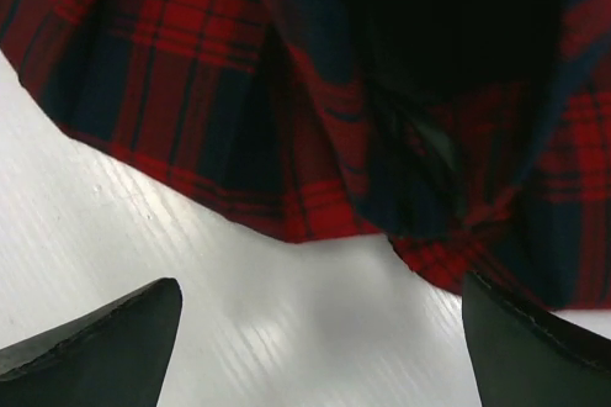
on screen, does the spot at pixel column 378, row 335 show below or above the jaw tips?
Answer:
Below
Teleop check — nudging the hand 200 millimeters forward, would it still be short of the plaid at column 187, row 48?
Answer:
No
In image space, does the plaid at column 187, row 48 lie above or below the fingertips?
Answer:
Above
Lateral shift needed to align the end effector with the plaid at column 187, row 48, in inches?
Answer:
Left by 2.1 inches
